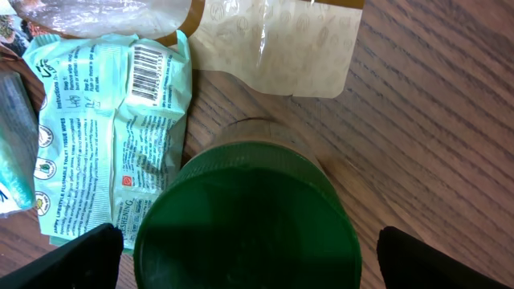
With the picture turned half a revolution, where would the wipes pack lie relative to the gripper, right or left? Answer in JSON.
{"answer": "right"}

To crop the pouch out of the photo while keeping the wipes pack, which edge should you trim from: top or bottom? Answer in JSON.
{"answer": "top"}

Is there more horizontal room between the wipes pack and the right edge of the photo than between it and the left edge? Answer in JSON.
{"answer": "yes"}

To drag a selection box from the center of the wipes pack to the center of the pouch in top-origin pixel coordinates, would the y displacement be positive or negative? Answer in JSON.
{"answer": "negative"}

